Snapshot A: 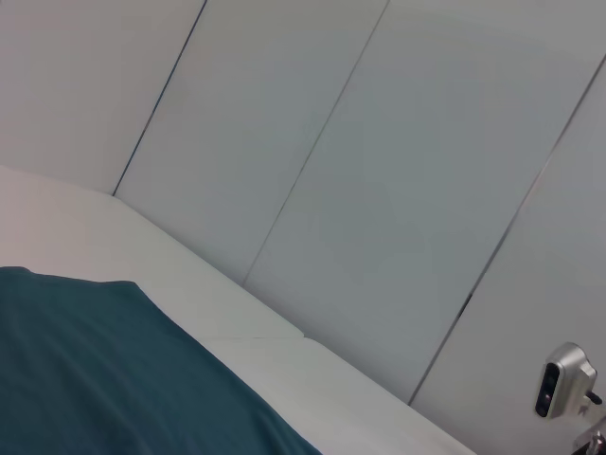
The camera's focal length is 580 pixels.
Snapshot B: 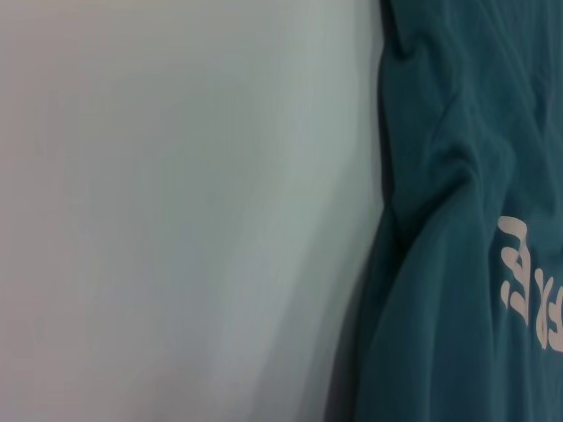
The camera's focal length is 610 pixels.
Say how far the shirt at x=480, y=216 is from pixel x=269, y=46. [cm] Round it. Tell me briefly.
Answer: About 11cm, straight-line.
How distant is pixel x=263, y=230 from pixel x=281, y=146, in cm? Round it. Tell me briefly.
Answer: Somewhere around 3cm.
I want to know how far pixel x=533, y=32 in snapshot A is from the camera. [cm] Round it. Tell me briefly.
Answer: Around 92cm.
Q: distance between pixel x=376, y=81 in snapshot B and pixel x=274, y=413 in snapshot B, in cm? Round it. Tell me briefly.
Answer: It comes to 14cm.
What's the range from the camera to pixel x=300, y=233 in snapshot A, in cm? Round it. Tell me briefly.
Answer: Roughly 106cm.
